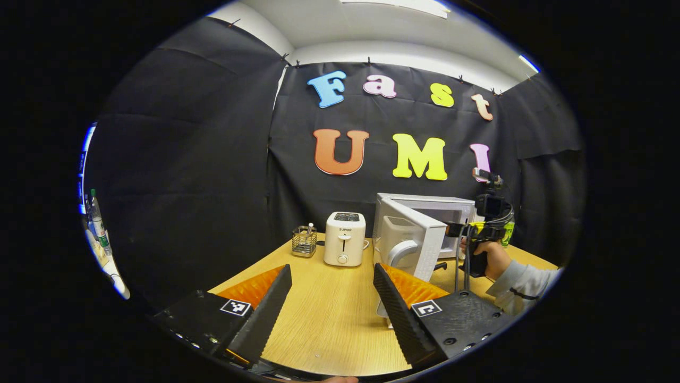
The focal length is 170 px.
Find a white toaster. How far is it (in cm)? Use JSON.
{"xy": [346, 224], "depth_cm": 47.8}
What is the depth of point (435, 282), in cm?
34.2
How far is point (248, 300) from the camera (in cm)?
7.4
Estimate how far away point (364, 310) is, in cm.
27.0
